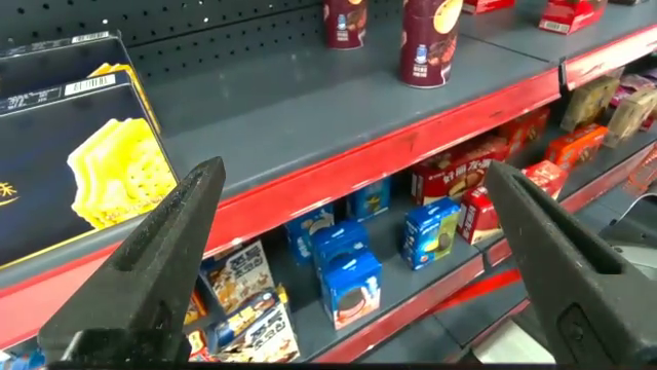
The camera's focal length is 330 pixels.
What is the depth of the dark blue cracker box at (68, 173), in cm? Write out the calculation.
Real size ≈ 10.7 cm
Endpoints: (38, 92), (91, 232)
Apparent size = √((91 - 38)² + (232 - 92)²) = 150 px
Distance = focal length × real size / apparent size = 330 × 10.7 / 150 = 23.5 cm
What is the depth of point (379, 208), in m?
0.796
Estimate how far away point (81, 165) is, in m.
0.235
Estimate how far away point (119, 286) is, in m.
0.071
